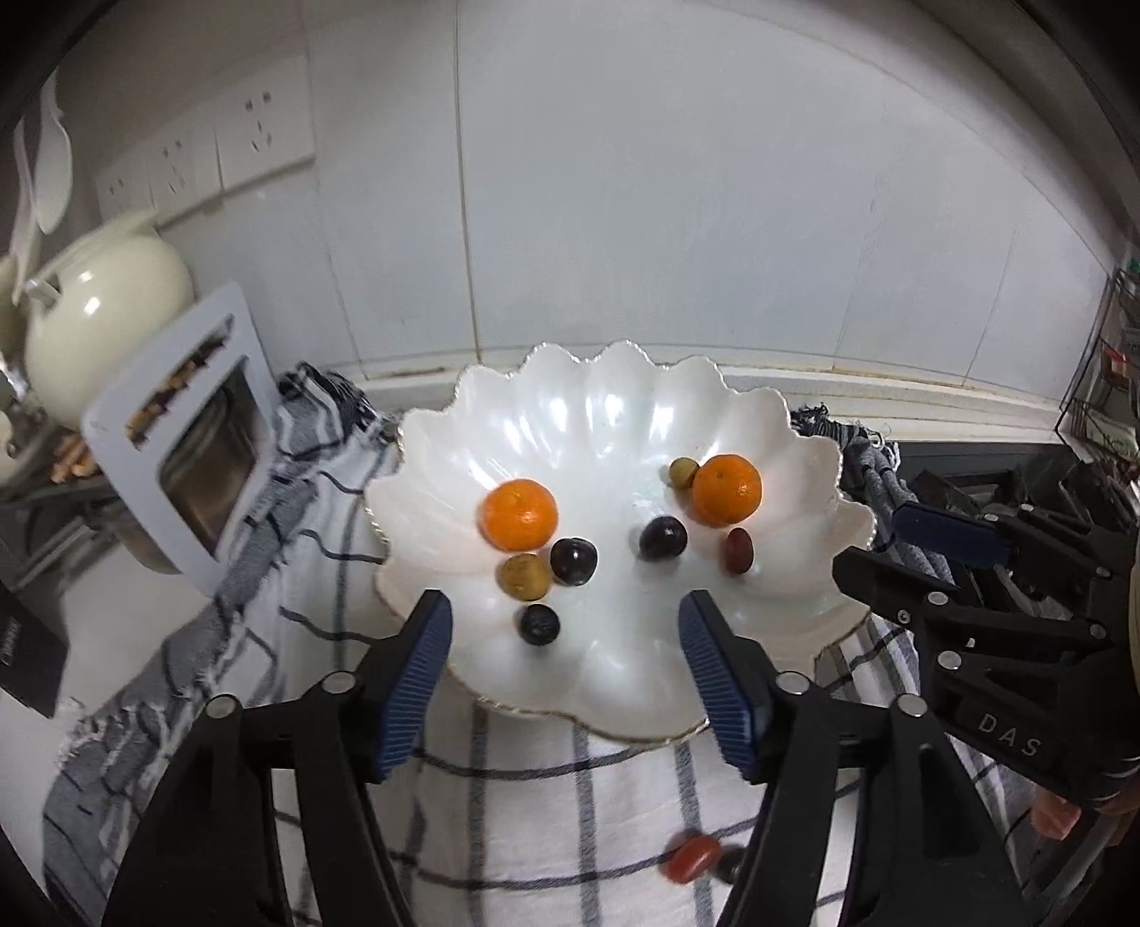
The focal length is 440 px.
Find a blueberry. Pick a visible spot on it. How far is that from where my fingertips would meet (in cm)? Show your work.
Where the fingertips would meet: pixel (563, 598), depth ≈ 13.1 cm
Blueberry: pixel (540, 625), depth ≈ 21.7 cm
Forward = object depth − fingertip depth = 21.7 − 13.1 = 8.6 cm
Right of the fingertips ≈ -1.2 cm
Down from the fingertips ≈ 3.7 cm
Total distance = √(forward² + right² + down²) = √(8.6² + (-1.2)² + 3.7²) = 9.4 cm
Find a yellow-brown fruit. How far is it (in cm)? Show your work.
Position in the image: (524, 576)
Edges: (524, 553), (524, 602)
Span in the image = 602 − 553 = 49 px
Actual span ≈ 2.7 cm
Depth = focal length × actual span ÷ span in the image = 440 × 2.7 ÷ 49 = 24.2 cm
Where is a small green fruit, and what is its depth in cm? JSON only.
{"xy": [685, 473], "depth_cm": 29.2}
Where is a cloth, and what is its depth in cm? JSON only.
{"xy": [499, 821], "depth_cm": 16.1}
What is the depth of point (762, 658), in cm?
8.2
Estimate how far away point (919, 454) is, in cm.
34.2
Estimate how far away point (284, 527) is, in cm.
26.1
